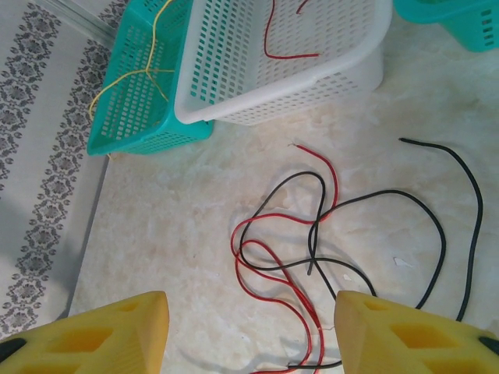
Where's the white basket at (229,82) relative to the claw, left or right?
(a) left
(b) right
(a) left

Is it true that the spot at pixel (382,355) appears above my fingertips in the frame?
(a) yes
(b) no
(b) no

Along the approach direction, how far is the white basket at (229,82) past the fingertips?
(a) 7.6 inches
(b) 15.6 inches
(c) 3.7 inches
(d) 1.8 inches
(b) 15.6 inches

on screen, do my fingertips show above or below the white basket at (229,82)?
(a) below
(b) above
(a) below

